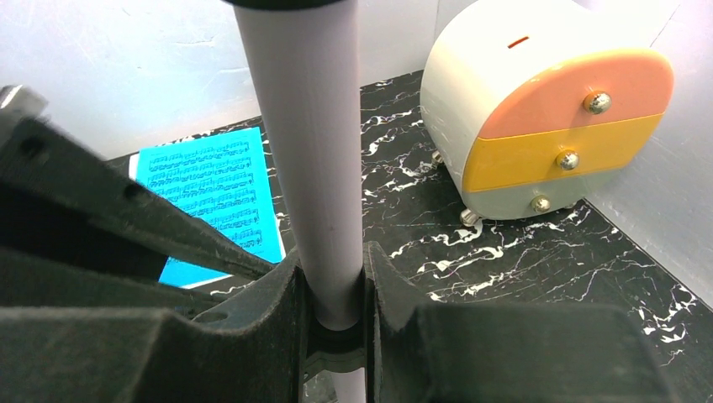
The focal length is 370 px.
Pixel (655, 75) — depth?
Answer:
The camera is 14 inches from pixel (655, 75).
Of pixel (469, 154) and pixel (66, 124), which lies nearer to the camera?
Answer:
Pixel (469, 154) is nearer the lens.
So how far away from us is pixel (390, 132) in this picture?
Answer:
About 25 inches from the camera.
How far is pixel (352, 248) from where the picture was taken?
Answer:
About 4 inches.
